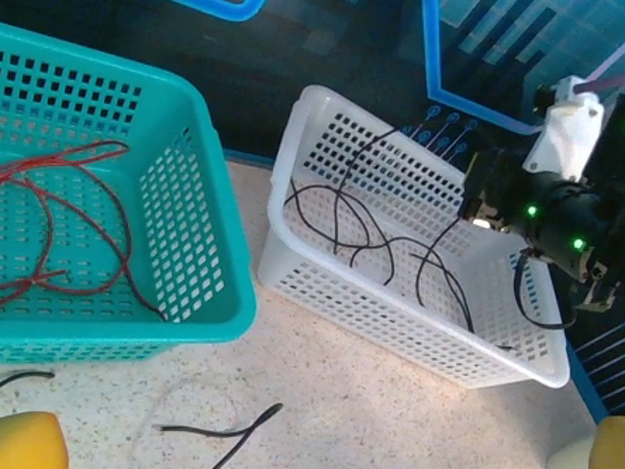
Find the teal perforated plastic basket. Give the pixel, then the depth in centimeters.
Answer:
[185, 217], 44.6 centimeters

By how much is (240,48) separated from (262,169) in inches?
5.69

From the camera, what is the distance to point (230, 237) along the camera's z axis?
0.40 meters

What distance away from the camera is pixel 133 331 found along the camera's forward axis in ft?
1.03

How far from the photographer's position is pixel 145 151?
504mm

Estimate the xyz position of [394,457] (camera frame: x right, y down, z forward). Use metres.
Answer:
(0.075, 0.203, 0.493)

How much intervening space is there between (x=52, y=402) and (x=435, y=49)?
0.52 metres

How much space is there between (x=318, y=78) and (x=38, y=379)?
411 mm

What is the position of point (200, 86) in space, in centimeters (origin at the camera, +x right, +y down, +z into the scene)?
(-11.7, -15.4, 57.6)

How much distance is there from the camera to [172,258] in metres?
0.44

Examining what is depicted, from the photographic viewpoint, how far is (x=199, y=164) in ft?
1.48

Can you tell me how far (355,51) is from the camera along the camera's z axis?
1.957 feet

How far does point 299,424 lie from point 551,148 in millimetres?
303

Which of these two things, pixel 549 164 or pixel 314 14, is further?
pixel 314 14

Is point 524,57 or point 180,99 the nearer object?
point 180,99

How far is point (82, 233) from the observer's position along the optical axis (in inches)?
18.01

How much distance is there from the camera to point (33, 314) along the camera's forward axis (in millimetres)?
394

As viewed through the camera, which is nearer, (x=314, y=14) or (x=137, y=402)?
(x=137, y=402)
